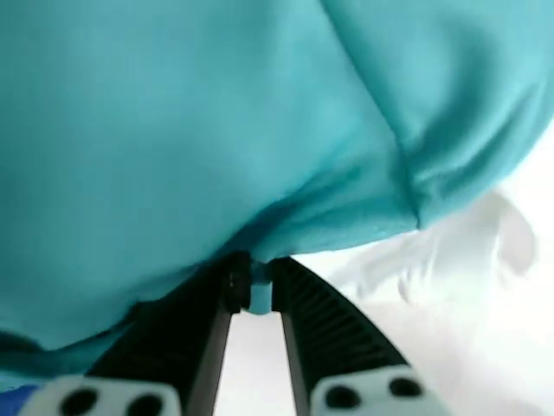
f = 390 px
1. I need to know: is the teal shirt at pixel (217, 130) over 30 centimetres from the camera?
No
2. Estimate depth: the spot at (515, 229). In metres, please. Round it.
0.18 metres
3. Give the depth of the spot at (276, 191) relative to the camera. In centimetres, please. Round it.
14 centimetres
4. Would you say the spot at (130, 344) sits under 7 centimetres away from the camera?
No
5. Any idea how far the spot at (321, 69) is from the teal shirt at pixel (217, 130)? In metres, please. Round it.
0.04 metres
